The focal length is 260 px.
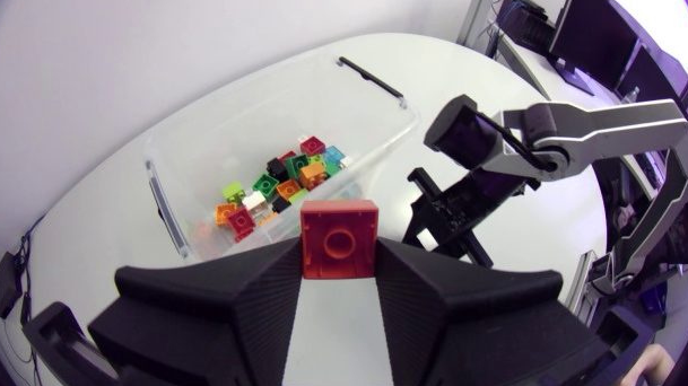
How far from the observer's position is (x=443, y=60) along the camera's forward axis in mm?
681

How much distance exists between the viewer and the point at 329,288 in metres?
0.340

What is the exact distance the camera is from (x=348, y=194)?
331 millimetres

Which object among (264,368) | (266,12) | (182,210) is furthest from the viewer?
(266,12)

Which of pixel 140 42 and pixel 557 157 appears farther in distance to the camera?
pixel 140 42

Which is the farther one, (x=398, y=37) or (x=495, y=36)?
(x=495, y=36)

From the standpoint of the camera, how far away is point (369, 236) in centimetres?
10.3

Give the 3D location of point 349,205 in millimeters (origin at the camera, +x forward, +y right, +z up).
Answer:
(103, 2, -5)

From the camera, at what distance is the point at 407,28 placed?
2.823ft

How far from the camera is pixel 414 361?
0.179 feet

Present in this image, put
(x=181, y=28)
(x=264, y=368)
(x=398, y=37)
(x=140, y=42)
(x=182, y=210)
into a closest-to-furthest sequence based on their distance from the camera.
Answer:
(x=264, y=368) → (x=182, y=210) → (x=140, y=42) → (x=181, y=28) → (x=398, y=37)

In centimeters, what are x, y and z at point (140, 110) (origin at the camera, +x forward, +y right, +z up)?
(41.6, -45.4, 17.6)

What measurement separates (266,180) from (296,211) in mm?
212

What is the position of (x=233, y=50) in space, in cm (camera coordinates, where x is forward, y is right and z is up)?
(49.0, -25.9, 33.0)

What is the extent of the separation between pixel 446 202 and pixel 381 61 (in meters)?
0.507

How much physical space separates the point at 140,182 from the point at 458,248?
551 mm

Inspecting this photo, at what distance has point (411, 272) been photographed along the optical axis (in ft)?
0.206

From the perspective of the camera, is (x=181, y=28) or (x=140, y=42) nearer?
(x=140, y=42)

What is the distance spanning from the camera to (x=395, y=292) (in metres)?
0.075

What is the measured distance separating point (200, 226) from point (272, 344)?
0.245 metres

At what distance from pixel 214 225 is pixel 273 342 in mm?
322

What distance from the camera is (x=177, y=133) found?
0.811 ft

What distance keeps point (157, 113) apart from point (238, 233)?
39.1 cm
